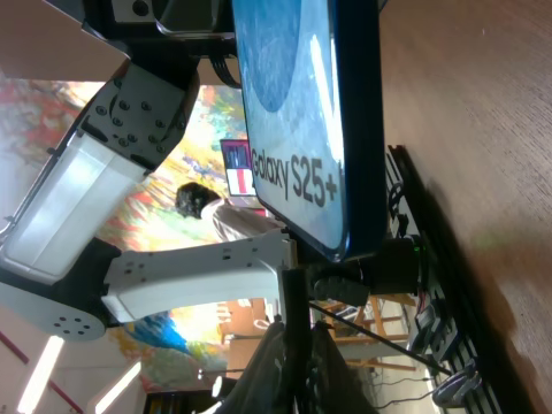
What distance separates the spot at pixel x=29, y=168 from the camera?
Roughly 121.1 in.
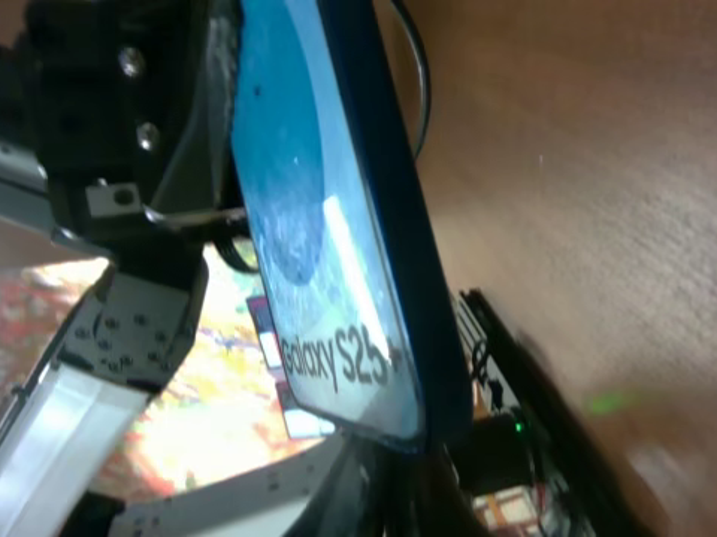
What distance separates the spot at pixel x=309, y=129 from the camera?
Roughly 2.9 in.
